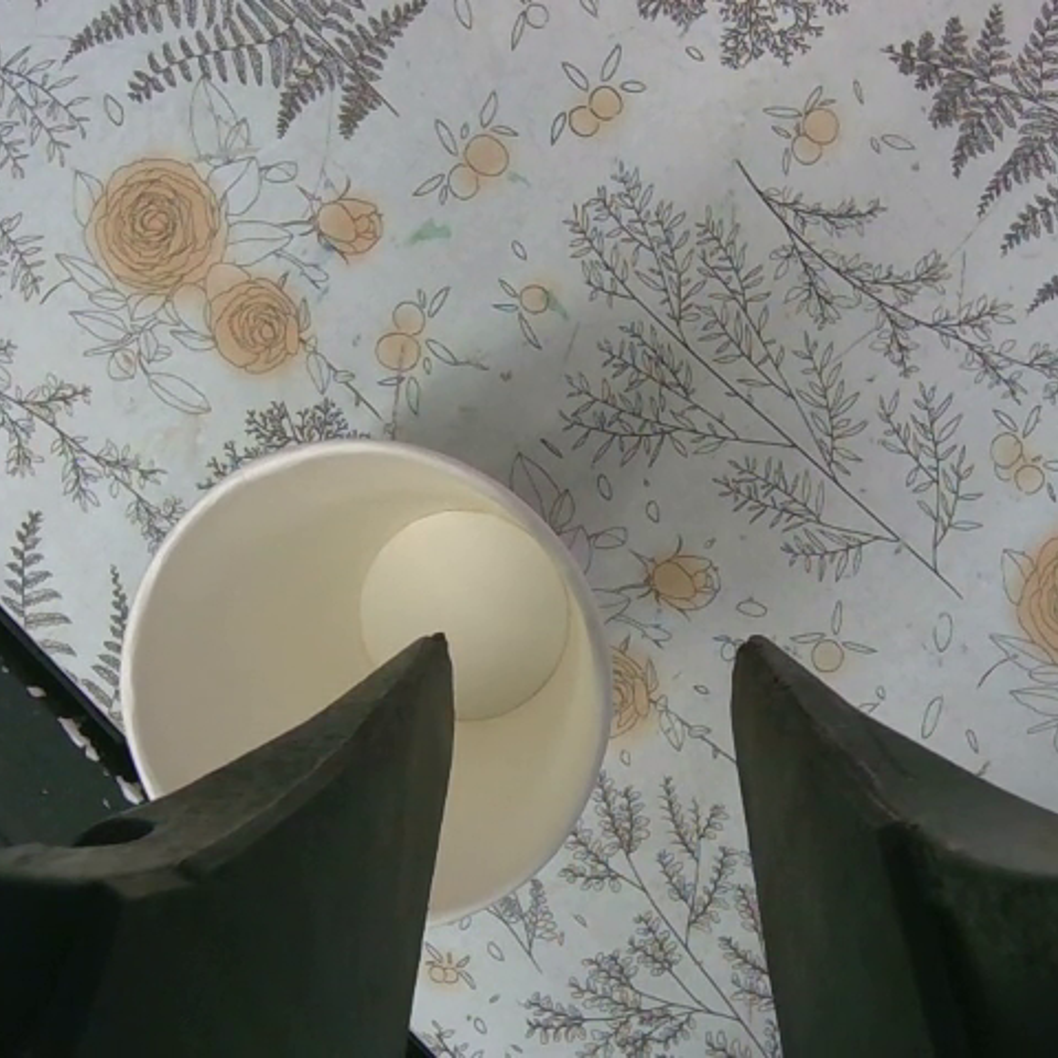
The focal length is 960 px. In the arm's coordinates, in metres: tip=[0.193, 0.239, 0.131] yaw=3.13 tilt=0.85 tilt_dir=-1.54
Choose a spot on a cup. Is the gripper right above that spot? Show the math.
Cup: pixel (245, 644)
Spot straight below the gripper: (618, 591)
Gap right in the image ≈ -0.076 m
Gap up in the image ≈ -0.004 m
Image right, in the arm's axes = (cos(yaw), sin(yaw)) = (cos(3.13), sin(3.13)) = (-1.000, 0.012)
Image up, in the arm's axes = (-sin(yaw), cos(yaw)) = (-0.012, -1.000)
Move = gap right × image right + gap up × image up = -0.076 × (-1.000, 0.012) + (-0.004) × (-0.012, -1.000) = (0.076, 0.003) m
Goal = tip + move = (0.193, 0.239) + (0.076, 0.003) = (0.269, 0.242) m
Length of the move = √(0.076² + 0.003²) = 0.076 m
Lined up (within 0.02 m)? 0.076 ≥ 0.02, so no
